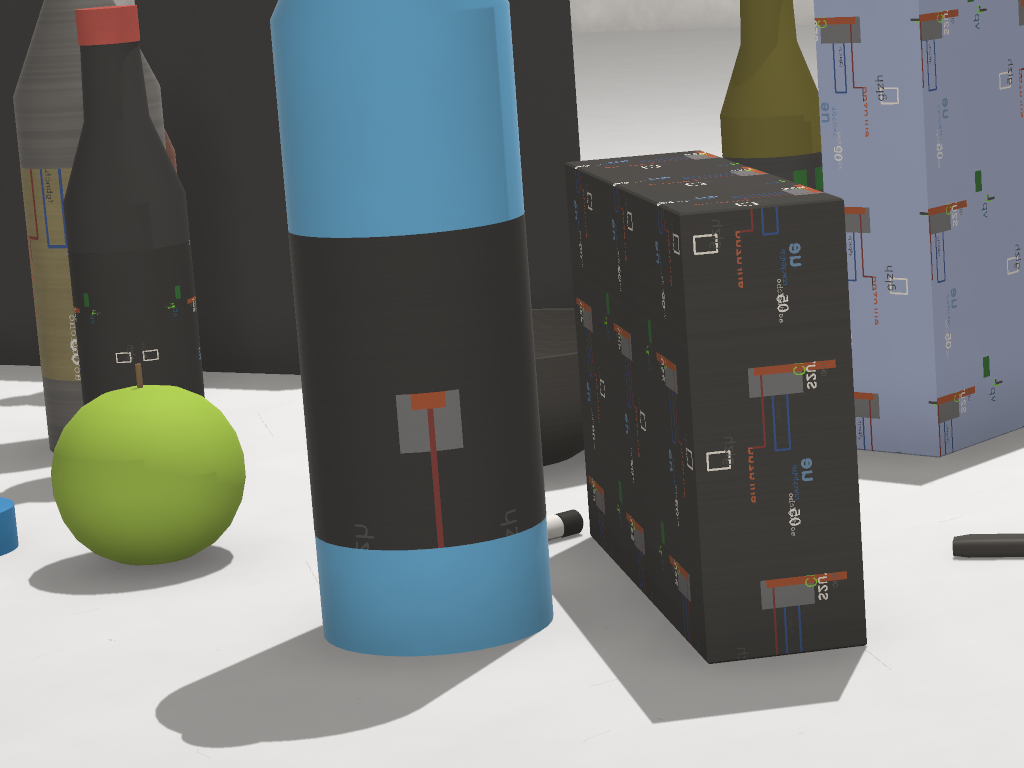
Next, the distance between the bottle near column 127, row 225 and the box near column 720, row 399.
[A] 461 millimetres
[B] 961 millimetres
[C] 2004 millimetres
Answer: [A] 461 millimetres
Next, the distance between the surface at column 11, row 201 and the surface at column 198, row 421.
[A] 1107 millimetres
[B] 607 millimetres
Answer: [B] 607 millimetres
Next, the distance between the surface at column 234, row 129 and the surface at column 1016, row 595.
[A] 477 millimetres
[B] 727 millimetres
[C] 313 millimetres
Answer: [B] 727 millimetres
